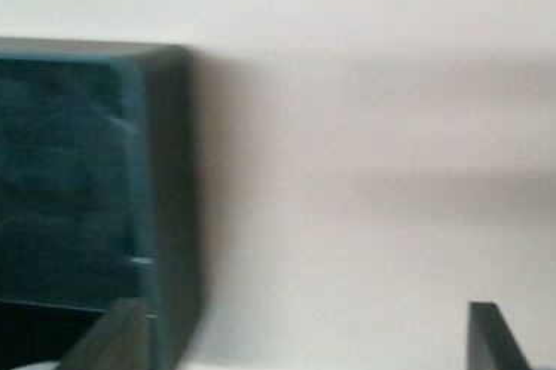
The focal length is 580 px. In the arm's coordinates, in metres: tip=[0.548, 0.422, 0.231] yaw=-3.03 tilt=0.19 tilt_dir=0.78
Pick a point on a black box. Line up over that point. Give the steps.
Black box: at (36, 180)
Where the gripper would land: (383, 116)
Error right in the picture: about -0.249 m
Error up in the picture: about -0.048 m
Picture right, in the arm's axes = (cos(yaw), sin(yaw)) = (cos(-3.03), sin(-3.03)) = (-0.994, -0.111)
Picture up, in the arm's axes = (-sin(yaw), cos(yaw)) = (0.111, -0.994)
Move = error right * picture right + error up * picture up = -0.249 * (-0.994, -0.111) + (-0.048) * (0.111, -0.994) = (0.242, 0.075) m
Target = tip + move = (0.548, 0.422) + (0.242, 0.075) = (0.790, 0.497) m
Length of the move = sqrt(0.242^2 + 0.075^2) = 0.253 m
Lined up already (within 0.02 m)? 0.253 >= 0.02, so no
